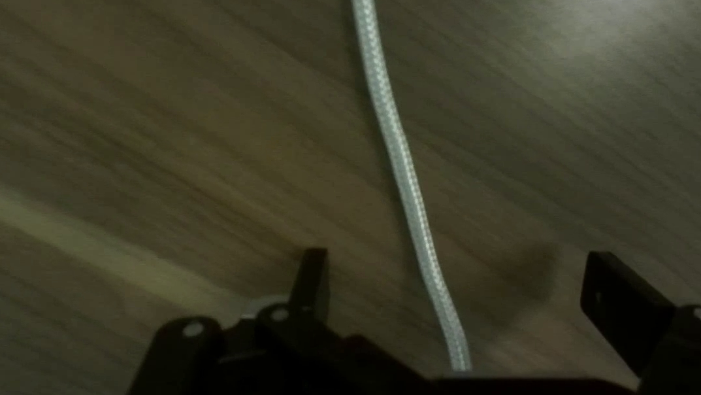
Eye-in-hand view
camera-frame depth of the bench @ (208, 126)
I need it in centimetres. 14.5
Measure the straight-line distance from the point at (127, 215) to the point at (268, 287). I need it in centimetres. 4.9
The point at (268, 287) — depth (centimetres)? 16.1
